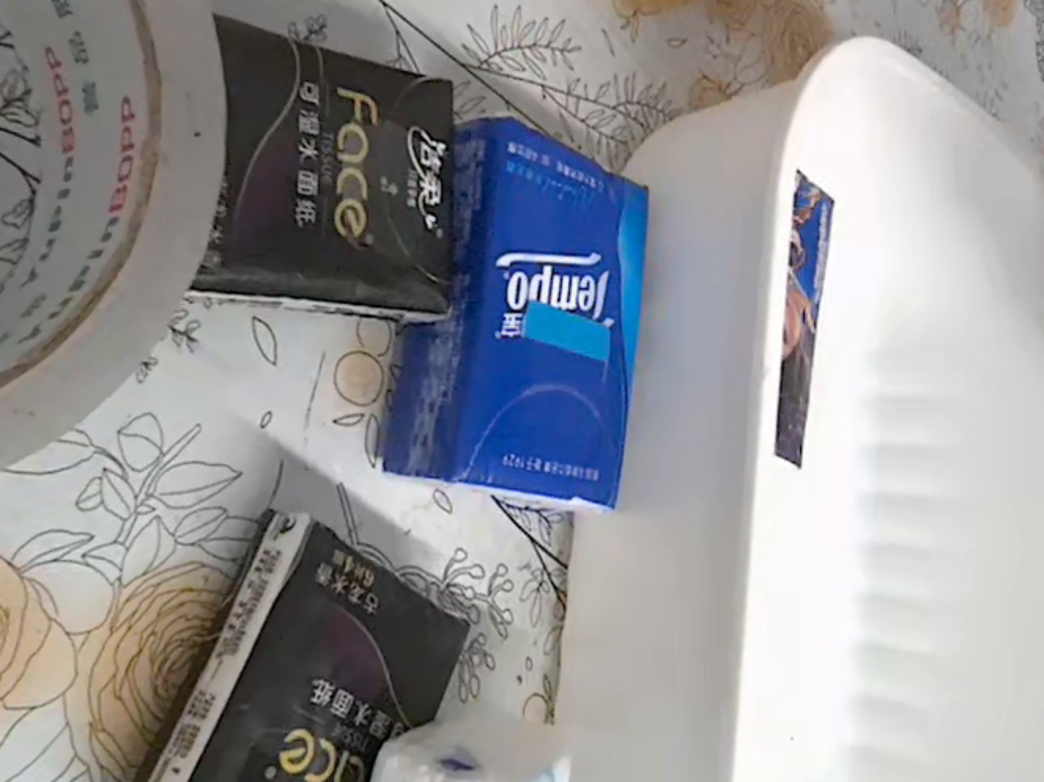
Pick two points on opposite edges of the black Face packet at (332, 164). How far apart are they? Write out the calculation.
Real size: about 4.5 cm
Opposite edges: (321, 304), (342, 55)
Size in the image = sqrt((342 - 321)^2 + (304 - 55)^2) = 250 px
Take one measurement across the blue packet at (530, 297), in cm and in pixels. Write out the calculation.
Real size: about 7.2 cm
Opposite edges: (495, 492), (559, 144)
Size in the image = sqrt((559 - 495)^2 + (492 - 144)^2) = 354 px
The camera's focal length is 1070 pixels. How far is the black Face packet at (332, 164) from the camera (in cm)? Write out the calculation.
Depth = focal length * real size / size in the image = 1070 * 4.5 / 250 = 19.3 cm
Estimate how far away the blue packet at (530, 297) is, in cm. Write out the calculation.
Depth = focal length * real size / size in the image = 1070 * 7.2 / 354 = 21.8 cm
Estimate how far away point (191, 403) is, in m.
0.205
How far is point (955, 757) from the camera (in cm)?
32.8
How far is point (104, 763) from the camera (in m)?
0.192
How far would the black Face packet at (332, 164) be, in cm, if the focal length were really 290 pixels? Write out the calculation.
Depth = focal length * real size / size in the image = 290 * 4.5 / 250 = 5.2 cm
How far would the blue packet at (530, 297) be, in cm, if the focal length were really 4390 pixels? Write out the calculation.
Depth = focal length * real size / size in the image = 4390 * 7.2 / 354 = 89.3 cm
